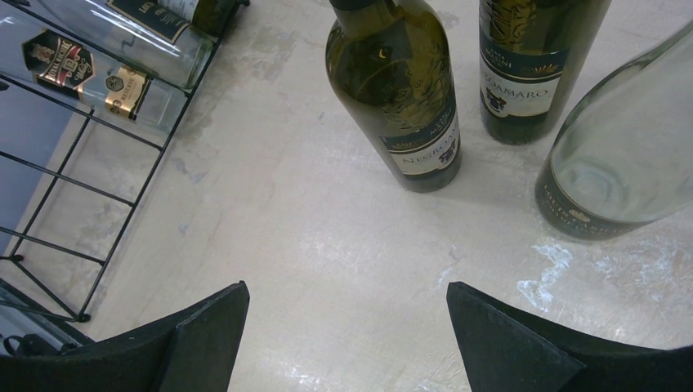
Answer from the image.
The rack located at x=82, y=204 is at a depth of 0.54 m.
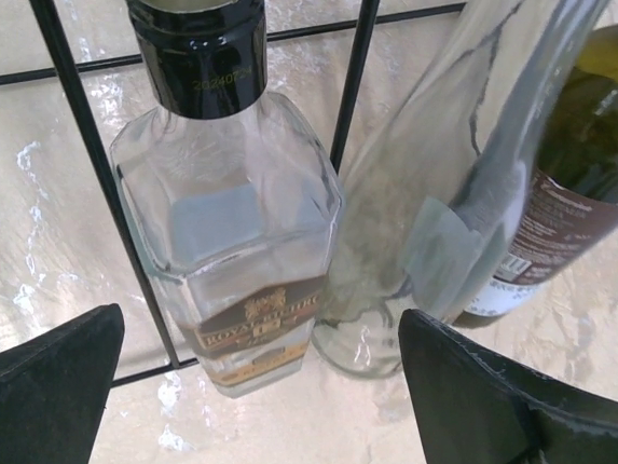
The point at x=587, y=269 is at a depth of 0.43 m.
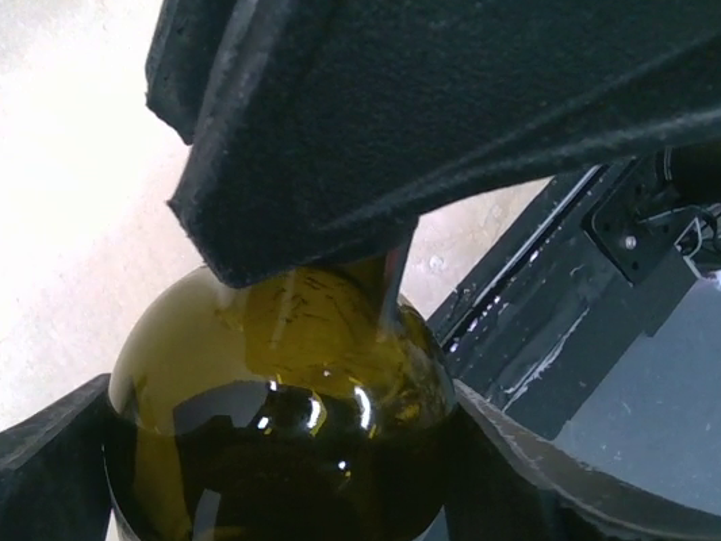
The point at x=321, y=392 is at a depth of 0.09 m.
